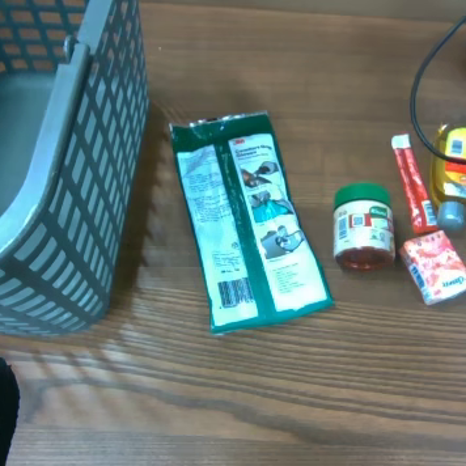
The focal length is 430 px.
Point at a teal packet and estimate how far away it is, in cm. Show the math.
Location: (261, 268)
Endpoints: (194, 230), (294, 209)
Apparent span = √((294 - 194)² + (230 - 209)²) = 102 px
Actual span ≈ 12.3 cm
Depth = focal length · actual span / apparent span = 430 · 12.3 / 102 = 51.9 cm
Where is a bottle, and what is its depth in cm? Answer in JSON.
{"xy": [458, 140], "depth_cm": 54.3}
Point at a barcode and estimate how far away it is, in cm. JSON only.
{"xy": [234, 289], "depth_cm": 47.4}
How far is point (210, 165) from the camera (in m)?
0.551
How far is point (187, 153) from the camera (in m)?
0.564
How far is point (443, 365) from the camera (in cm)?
46.0
